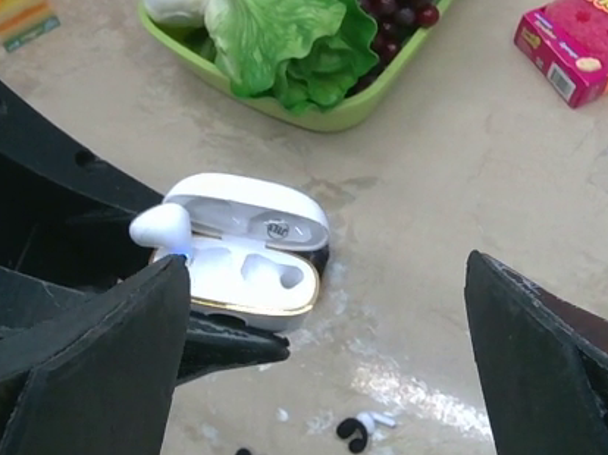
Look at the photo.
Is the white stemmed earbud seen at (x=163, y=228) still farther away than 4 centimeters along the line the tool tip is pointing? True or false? False.
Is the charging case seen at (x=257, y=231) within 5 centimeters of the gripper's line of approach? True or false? True.
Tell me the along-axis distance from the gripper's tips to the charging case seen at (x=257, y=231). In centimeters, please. Roughly 2.9 centimeters.
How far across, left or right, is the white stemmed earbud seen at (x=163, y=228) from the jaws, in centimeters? 4.8 centimeters to the left.
